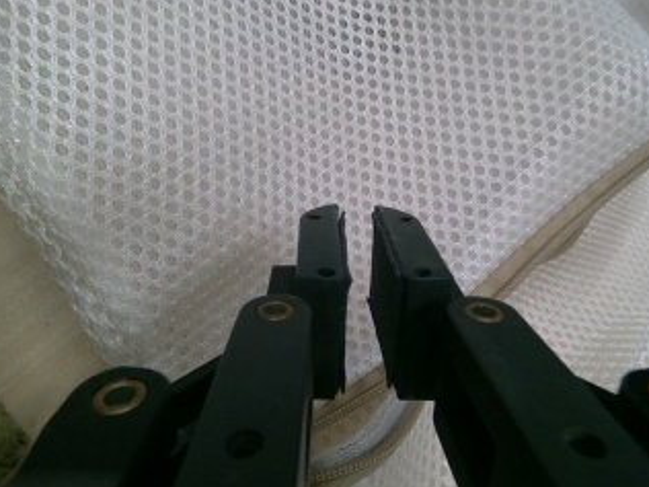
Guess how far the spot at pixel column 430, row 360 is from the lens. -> Its depth is about 8.1 cm.
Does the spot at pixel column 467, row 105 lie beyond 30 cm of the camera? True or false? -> False.
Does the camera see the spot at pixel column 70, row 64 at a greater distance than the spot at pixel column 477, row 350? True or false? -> True.
